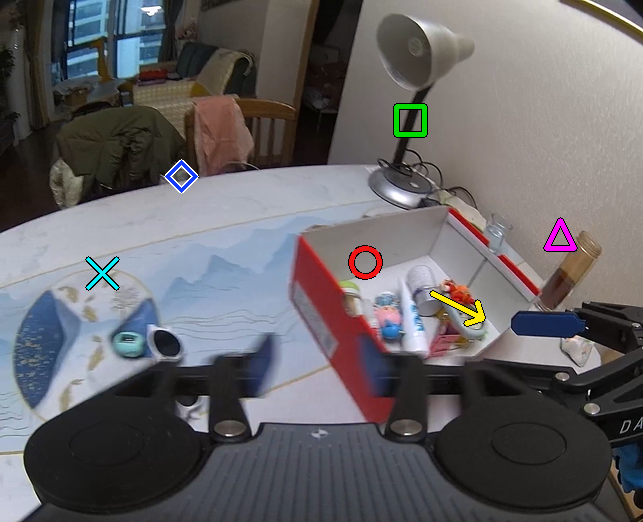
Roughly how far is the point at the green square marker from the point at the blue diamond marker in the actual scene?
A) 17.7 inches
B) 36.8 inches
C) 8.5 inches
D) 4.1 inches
B
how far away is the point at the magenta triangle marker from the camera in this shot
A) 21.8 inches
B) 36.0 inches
A
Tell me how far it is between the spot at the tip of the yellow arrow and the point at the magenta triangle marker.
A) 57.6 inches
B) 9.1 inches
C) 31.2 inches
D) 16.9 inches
D
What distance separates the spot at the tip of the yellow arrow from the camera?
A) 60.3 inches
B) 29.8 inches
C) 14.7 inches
C
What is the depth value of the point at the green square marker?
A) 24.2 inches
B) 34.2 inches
A
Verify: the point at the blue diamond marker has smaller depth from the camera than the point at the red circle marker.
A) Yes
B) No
B
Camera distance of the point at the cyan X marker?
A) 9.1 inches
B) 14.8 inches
B
